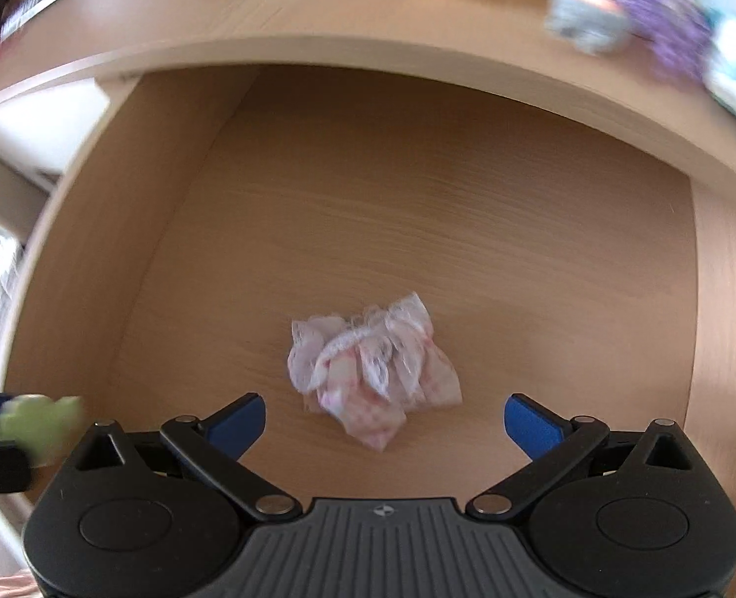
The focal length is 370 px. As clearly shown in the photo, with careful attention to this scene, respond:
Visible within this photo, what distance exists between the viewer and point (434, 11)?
114 millimetres

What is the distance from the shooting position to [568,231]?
209 millimetres

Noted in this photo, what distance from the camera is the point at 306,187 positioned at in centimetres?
23.2

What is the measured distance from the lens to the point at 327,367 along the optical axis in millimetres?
176

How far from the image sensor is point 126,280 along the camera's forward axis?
0.703 ft

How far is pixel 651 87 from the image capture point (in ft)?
0.314

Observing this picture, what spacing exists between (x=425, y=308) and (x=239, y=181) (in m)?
0.156

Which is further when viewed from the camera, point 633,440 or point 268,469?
point 268,469

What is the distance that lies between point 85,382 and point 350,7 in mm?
273

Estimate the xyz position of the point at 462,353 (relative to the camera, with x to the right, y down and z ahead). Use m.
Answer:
(0.052, 0.030, 0.197)

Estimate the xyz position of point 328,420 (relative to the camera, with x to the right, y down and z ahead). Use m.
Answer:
(-0.022, 0.067, 0.195)

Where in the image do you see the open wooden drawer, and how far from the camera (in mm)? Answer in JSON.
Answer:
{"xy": [428, 213], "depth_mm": 220}

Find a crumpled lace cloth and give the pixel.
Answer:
(374, 366)

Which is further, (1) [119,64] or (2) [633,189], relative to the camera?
(2) [633,189]

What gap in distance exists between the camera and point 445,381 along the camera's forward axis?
0.184 m

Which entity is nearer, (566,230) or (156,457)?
(156,457)

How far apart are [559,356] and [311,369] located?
0.458 feet

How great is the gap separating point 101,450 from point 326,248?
0.172m

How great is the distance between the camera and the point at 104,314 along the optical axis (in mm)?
204
